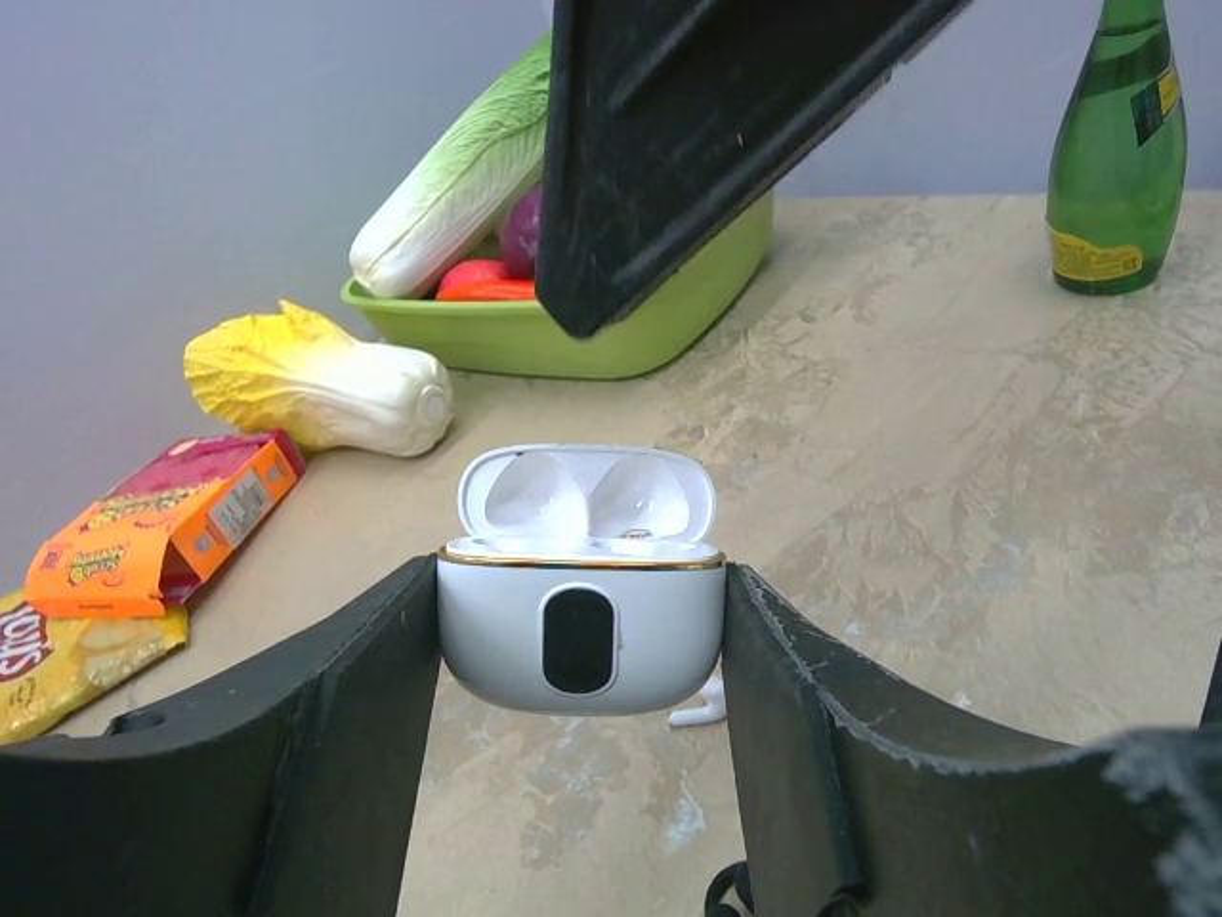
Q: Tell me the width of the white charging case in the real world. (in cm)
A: roughly 5.1 cm
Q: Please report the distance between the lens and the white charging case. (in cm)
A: roughly 12.9 cm
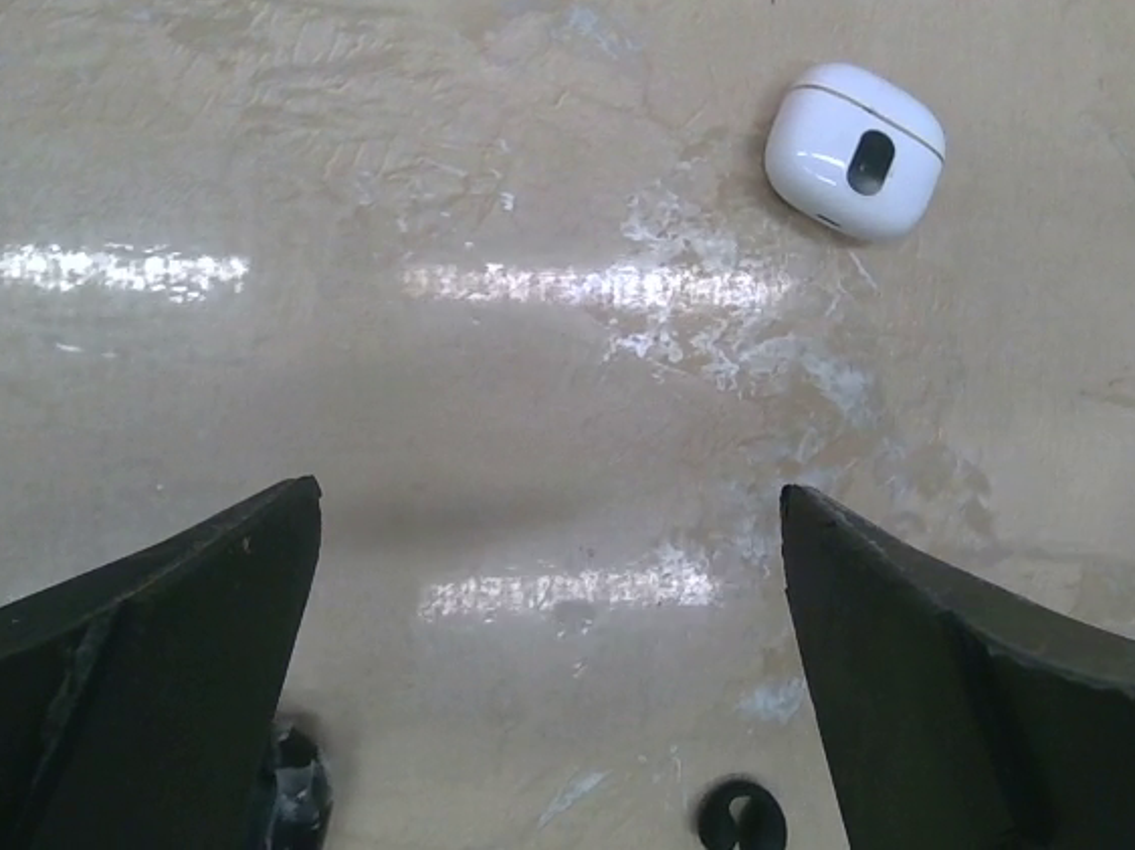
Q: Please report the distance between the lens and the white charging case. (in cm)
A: roughly 22.5 cm
